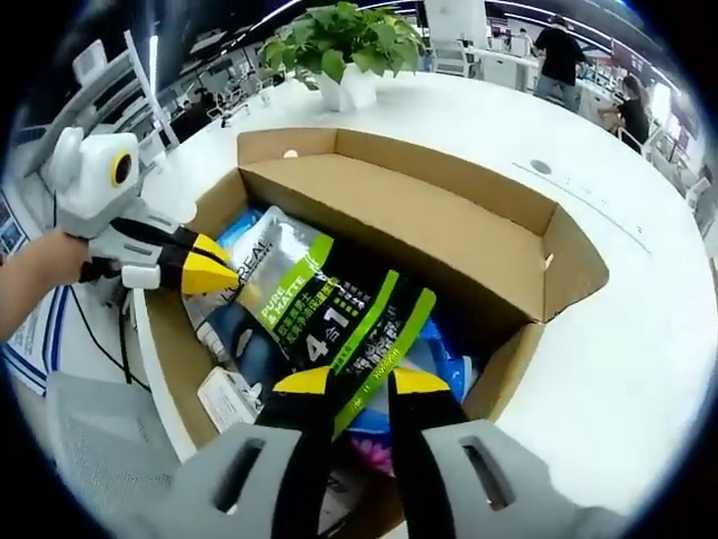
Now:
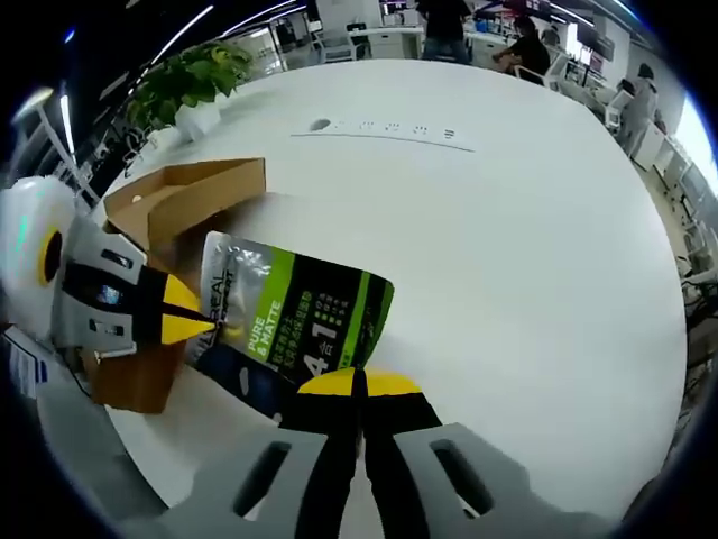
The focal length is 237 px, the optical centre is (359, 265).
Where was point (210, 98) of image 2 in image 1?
[380, 70]
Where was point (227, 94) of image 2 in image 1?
[394, 74]
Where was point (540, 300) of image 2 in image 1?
out of view
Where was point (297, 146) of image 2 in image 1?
[532, 184]
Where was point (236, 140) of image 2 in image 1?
[427, 135]
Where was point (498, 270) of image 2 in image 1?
out of view
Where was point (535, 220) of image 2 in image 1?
out of view
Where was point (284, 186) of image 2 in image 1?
hidden
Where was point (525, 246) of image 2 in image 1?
out of view
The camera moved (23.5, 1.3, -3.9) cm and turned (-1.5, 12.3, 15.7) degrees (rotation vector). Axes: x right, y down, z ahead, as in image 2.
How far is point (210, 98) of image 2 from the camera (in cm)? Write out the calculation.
Match in image 1: (380, 70)
Lens distortion: too large to triangulate
Estimated depth ≈ 41.4 cm
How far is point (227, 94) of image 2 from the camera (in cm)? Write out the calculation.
Match in image 1: (394, 74)
Lens distortion: too large to triangulate
Estimated depth ≈ 46.3 cm
